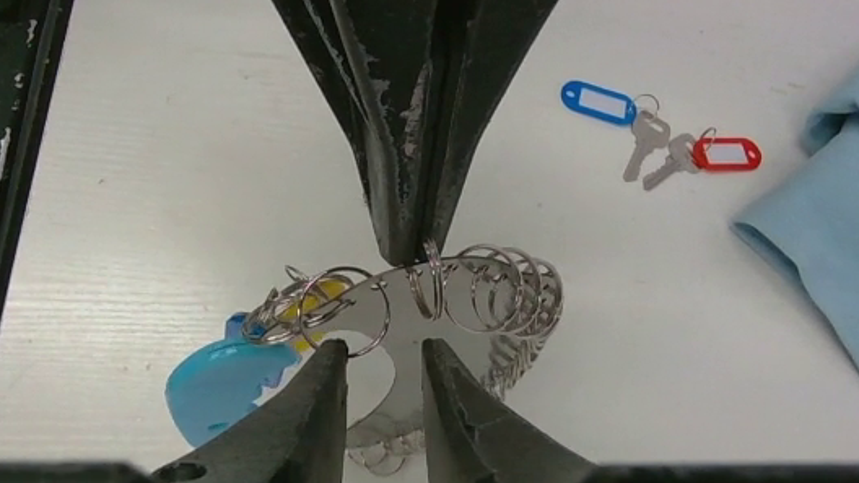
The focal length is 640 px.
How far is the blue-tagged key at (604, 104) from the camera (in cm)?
39.9
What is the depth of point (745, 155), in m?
0.392
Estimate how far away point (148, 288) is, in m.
0.306
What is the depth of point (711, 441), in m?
0.327
